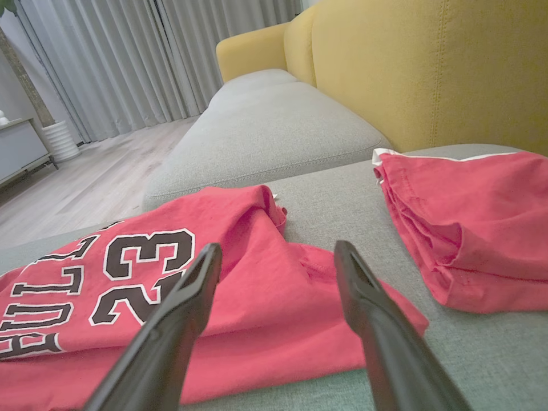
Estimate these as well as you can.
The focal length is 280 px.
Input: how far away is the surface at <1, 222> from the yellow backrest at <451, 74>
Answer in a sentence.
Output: I get 238.0 cm.
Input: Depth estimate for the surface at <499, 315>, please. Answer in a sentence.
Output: I'd say 15.8 cm.
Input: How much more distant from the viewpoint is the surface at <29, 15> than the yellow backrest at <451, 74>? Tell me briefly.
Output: Estimated 252.3 cm.
